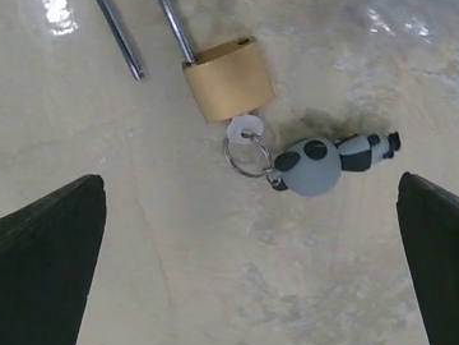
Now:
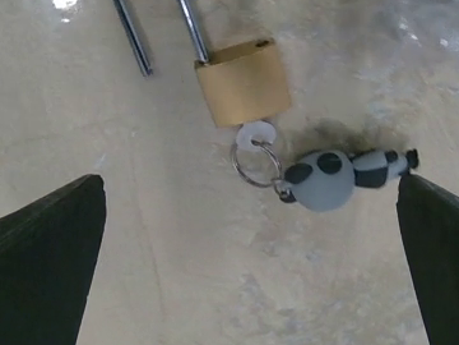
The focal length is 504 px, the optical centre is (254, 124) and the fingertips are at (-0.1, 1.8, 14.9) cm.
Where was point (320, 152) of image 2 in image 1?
[307, 140]
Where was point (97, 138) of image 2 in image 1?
[97, 141]
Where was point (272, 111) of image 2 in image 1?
[257, 105]
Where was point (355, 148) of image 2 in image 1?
[339, 135]
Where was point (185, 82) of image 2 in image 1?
[175, 83]
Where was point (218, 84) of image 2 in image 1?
[206, 83]
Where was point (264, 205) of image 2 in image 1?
[259, 194]
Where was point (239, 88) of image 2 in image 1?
[225, 85]
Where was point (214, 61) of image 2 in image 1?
[200, 61]
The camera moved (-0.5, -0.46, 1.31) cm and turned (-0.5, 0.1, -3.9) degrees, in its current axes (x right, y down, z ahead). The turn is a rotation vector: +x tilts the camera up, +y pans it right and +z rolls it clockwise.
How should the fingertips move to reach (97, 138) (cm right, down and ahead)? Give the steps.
In image 1: (97, 141)
Lens distortion: small
With the camera's turn undone = (97, 141) rotated by (0.5, -0.1, 3.9) degrees = (95, 126)
Shift in y = 126 - 138 = -12 px
Pixels from centre = 126 - 124 = 2 px
Depth = (focal length * move down - pixels from centre * move ahead) / shift = (504 * (-0.46) - 2 * 1.31) / (-12) = (-231.84 - 2.62) / (-12) = -234.46 / (-12) = 19.5 cm
Right of the camera = (x - centre x) * depth / focal length = (97 - 254) * 19.5 / 504 = -6.1 cm
Down from the camera = (y - centre y) * depth / focal length = (138 - 124) * 19.5 / 504 = 0.5 cm
Offset = (right, down, depth) - fingertips = (-6.1, 0.5, 19.5) - (-0.1, 1.8, 14.9) = (-6.0, -1.3, 4.6) cm
Would the fingertips close on that exact spot? no
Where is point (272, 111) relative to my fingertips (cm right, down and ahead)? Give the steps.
In image 1: (257, 105)
Lens distortion: small
With the camera's turn undone = (257, 105) rotated by (0.5, -0.1, 3.9) degrees = (258, 101)
Shift in x = 258 - 272 = -14 px
Pixels from centre = 258 - 254 = 4 px
Depth = (focal length * move right - pixels from centre * move ahead) / shift = (504 * (-0.5) - 4 * 1.31) / (-14) = (-252 - 5.24) / (-14) = -257.24 / (-14) = 18.4 cm
Right of the camera = (x - centre x) * depth / focal length = (272 - 254) * 18.4 / 504 = 0.7 cm
Down from the camera = (y - centre y) * depth / focal length = (111 - 124) * 18.4 / 504 = -0.5 cm
Offset = (right, down, depth) - fingertips = (0.7, -0.5, 18.4) - (-0.1, 1.8, 14.9) = (0.8, -2.3, 3.5) cm
Would the fingertips close on that exact spot? no
